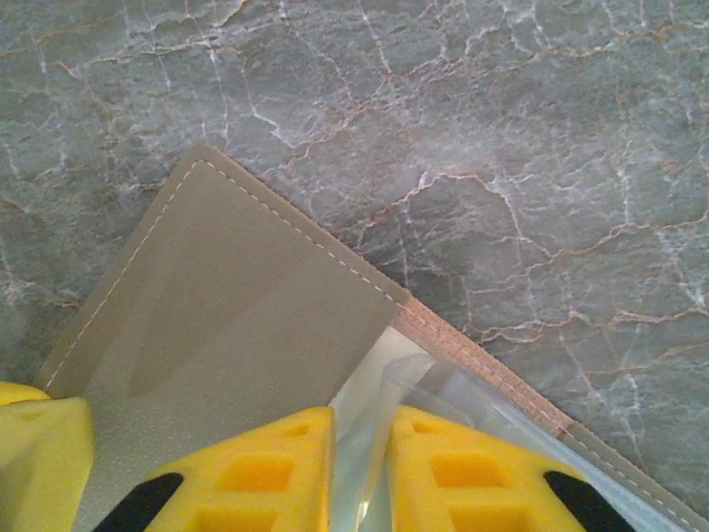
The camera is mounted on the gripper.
Input: Is the spot at pixel (431,486) less than 0.1m away from where the picture was taken?
1: Yes
2: No
Output: 1
Input: Guess how far the spot at pixel (199,188) is from the lens.
1: 0.101m
2: 0.181m
Output: 1
Input: Depth to the spot at pixel (34,114), please.
1: 0.051m
2: 0.215m
3: 0.104m
4: 0.024m
Output: 3
Input: What's the camera depth reading for the spot at pixel (288,367)?
1: 0.058m
2: 0.099m
3: 0.020m
4: 0.034m
Output: 2
Input: Give me the depth of the spot at pixel (491,408).
1: 0.185m
2: 0.095m
Output: 2
Input: Calculate the distance from the spot at pixel (34,114) to the spot at pixel (644,196).
1: 0.092m
2: 0.142m
3: 0.219m
Output: 2
Input: In the actual world, the spot at pixel (199,188) is how far from the spot at pixel (491,408)?
1: 0.045m
2: 0.083m
Output: 2
